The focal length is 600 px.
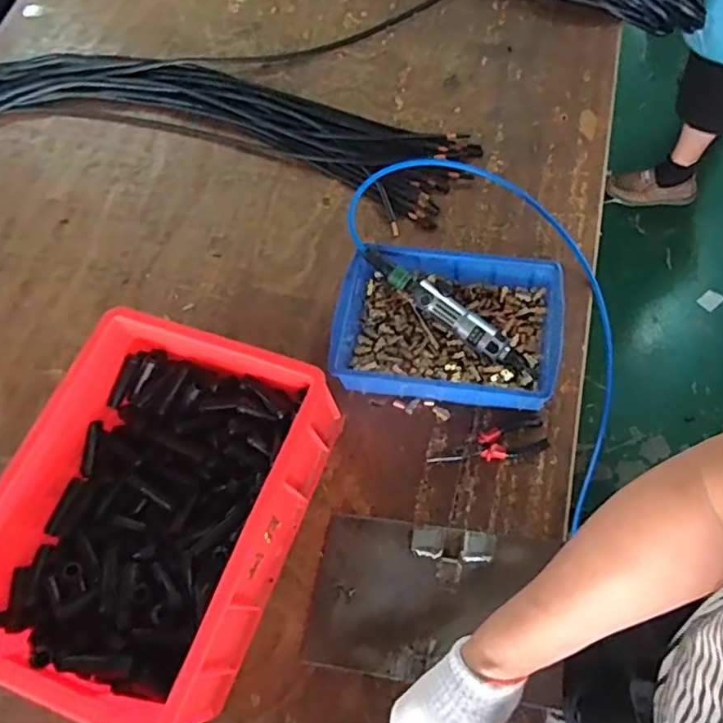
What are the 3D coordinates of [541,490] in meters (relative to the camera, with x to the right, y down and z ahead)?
(0.237, 0.168, 0.761)

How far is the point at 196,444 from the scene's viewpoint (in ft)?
2.64

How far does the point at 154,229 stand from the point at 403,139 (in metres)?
0.43

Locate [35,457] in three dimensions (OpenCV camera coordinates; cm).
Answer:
(-38.9, 11.7, 78.7)

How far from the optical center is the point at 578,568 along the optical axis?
43.6 cm

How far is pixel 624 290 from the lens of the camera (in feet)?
5.61

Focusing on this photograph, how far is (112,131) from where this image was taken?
1.12 meters

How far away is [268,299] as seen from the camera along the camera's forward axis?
944 mm

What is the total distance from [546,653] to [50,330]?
2.792 feet

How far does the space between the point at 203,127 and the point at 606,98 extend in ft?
2.32

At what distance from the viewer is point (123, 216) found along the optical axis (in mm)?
1045

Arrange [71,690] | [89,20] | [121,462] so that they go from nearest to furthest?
[71,690] < [121,462] < [89,20]

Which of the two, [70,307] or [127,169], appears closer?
[70,307]

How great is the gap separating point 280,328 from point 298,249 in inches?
5.64

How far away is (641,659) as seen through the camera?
64.9 centimetres

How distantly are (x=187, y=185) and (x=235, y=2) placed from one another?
1.442 feet

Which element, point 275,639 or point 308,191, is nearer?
point 275,639

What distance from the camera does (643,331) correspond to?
1648 millimetres

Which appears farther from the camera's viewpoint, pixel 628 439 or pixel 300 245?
pixel 628 439

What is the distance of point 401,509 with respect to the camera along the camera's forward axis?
0.79 m

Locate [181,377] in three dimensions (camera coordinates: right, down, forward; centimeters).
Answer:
(-23.2, 2.1, 83.6)

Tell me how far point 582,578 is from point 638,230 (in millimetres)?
1558

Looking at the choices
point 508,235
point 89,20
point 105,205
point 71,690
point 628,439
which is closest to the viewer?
point 71,690
